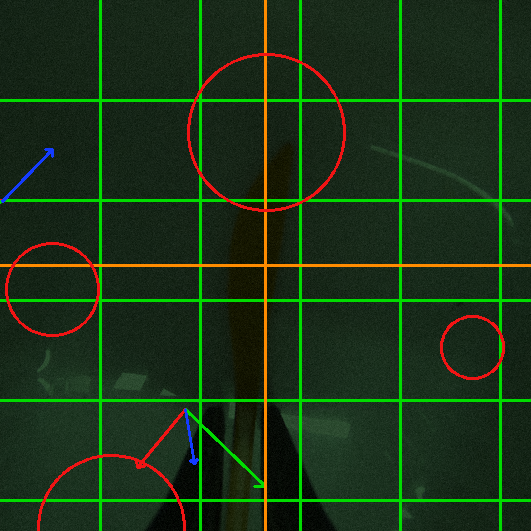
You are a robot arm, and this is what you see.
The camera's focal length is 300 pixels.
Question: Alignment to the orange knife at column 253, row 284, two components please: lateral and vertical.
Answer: 0.5 centimeters to the right, then 4.2 centimeters up

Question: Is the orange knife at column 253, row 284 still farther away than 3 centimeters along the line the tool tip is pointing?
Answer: No

